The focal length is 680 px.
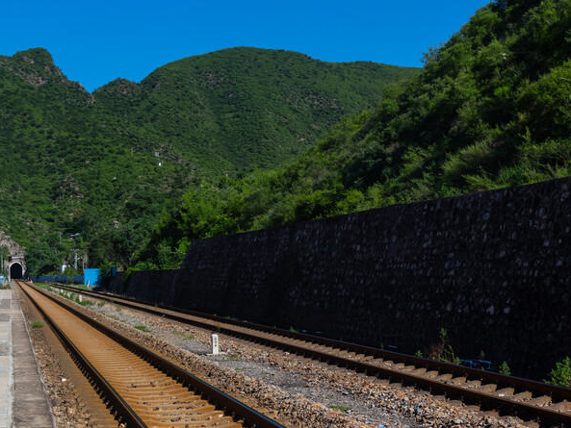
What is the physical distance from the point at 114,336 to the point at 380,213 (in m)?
8.84

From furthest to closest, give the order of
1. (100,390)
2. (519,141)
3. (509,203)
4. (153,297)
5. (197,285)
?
(153,297)
(197,285)
(519,141)
(509,203)
(100,390)

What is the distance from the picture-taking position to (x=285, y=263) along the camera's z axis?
25523 mm

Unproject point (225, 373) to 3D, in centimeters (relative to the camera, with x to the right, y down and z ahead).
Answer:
(-114, 303, 1281)

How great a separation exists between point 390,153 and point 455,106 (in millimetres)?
3747

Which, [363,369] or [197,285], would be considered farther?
[197,285]

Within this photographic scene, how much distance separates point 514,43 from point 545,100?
9.53m

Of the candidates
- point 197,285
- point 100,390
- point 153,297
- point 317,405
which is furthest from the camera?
point 153,297

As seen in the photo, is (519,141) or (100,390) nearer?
(100,390)

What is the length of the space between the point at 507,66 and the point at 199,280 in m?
19.3

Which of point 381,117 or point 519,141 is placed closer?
point 519,141

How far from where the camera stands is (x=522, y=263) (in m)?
13.1

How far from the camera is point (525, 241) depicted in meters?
13.2

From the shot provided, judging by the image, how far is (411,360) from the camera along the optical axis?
13.0 meters

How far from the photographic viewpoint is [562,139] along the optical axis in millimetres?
21025

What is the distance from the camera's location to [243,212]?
51461 millimetres

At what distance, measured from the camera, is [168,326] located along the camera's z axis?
25.2 m

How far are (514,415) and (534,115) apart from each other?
16.8 metres

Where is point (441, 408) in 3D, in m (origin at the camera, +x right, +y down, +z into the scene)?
(2.05, 2.58, 9.23)

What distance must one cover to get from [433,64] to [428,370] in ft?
94.5

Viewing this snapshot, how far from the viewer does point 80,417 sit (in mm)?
9137

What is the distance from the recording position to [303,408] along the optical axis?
371 inches

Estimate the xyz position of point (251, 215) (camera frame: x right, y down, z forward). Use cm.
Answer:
(-247, 15, 4912)
